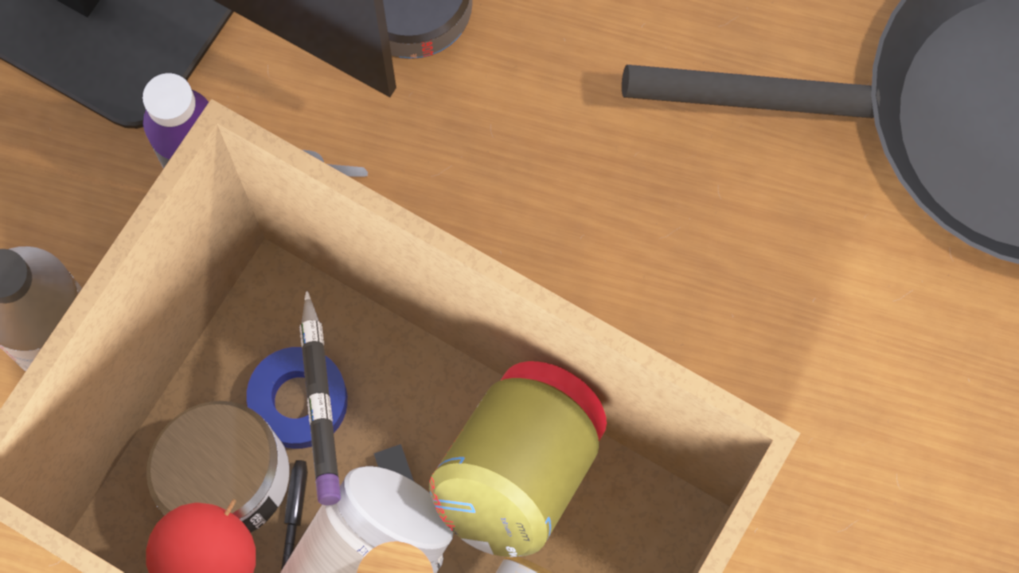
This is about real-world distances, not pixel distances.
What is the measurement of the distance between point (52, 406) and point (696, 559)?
0.42 m

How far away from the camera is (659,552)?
1.24 meters

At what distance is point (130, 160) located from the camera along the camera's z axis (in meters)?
1.31

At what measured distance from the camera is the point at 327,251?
122.5cm

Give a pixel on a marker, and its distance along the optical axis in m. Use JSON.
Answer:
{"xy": [319, 407], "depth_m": 1.133}

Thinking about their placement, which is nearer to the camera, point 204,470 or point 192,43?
point 204,470

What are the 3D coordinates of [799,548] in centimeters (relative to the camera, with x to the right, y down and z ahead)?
(18.8, 17.0, 124.1)

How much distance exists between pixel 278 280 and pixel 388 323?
80 mm

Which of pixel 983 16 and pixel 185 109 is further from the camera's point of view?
pixel 983 16

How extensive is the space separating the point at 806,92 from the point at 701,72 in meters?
0.07

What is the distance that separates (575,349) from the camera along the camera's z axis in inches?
43.29

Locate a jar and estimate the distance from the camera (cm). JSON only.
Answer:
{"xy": [519, 459], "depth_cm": 108.4}

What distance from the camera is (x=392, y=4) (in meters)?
1.31

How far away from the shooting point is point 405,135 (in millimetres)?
1320

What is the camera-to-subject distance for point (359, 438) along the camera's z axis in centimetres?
125.8

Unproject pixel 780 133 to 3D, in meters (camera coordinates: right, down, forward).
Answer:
(0.186, -0.105, 1.320)

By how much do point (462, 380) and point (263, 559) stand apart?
17.4 centimetres

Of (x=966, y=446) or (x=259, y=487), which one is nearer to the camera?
(x=259, y=487)

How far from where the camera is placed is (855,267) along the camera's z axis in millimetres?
1293
